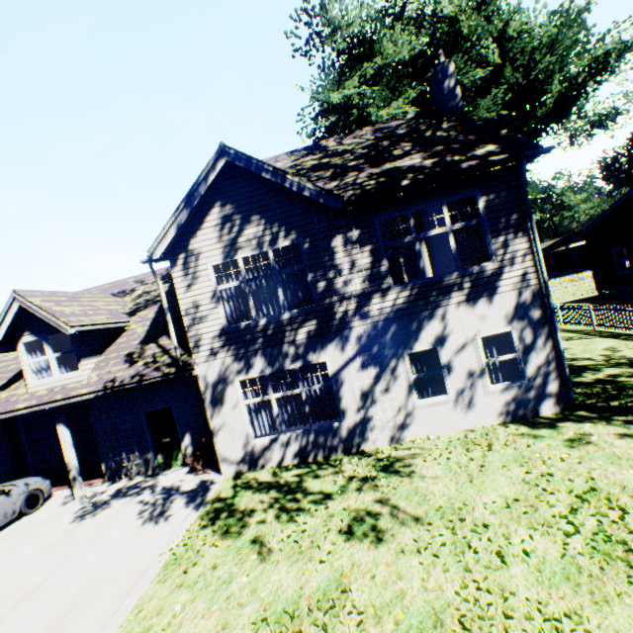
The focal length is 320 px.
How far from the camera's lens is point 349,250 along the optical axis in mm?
8945

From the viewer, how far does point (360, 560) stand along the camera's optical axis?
5309 mm

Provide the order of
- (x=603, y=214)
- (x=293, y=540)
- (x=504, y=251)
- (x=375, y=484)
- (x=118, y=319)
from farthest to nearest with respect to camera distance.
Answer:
1. (x=603, y=214)
2. (x=118, y=319)
3. (x=504, y=251)
4. (x=375, y=484)
5. (x=293, y=540)

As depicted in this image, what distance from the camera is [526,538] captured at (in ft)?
16.3

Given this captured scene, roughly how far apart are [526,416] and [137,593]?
9.75 m

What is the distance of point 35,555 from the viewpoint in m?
7.80

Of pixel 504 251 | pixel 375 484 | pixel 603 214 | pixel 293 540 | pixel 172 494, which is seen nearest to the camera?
pixel 293 540

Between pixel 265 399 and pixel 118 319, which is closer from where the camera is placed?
pixel 265 399

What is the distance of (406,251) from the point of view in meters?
18.3

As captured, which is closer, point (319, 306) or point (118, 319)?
point (319, 306)

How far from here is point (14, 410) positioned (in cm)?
1002

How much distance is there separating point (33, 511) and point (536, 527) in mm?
14045

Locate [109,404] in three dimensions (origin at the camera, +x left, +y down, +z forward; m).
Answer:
(7.38, 3.12, 11.27)

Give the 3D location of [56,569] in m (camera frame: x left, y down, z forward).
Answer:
(5.77, 5.62, 7.04)

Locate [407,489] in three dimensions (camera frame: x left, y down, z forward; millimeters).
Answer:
(-1990, 3753, 6883)

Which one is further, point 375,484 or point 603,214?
point 603,214

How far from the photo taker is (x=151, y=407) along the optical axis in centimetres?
1112

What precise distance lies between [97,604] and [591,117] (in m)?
53.4

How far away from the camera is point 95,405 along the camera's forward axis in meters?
11.3

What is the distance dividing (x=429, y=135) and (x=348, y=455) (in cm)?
1091

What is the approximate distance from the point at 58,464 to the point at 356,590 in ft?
46.2

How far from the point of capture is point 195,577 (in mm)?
5828

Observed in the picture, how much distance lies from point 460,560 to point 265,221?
8.63 metres
